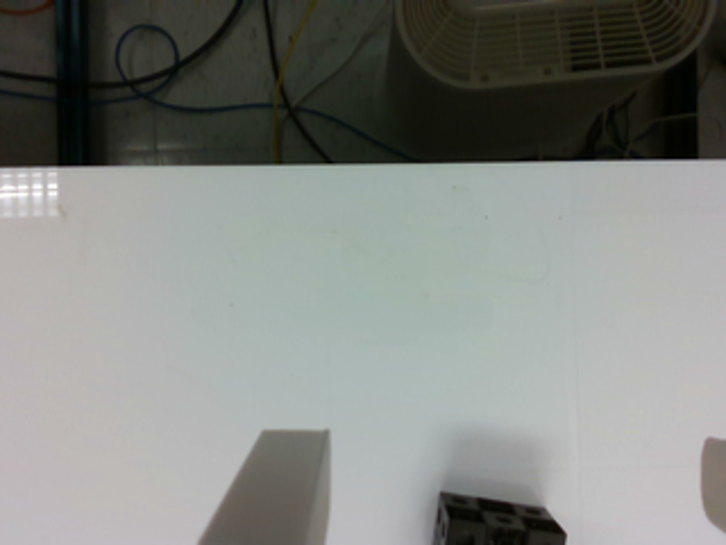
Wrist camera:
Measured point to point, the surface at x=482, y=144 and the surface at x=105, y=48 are 27.2 inches apart.
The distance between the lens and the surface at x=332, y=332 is 14.9 inches.
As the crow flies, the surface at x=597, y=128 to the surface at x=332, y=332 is 39.2 inches.
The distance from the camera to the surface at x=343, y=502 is 14.8 inches.
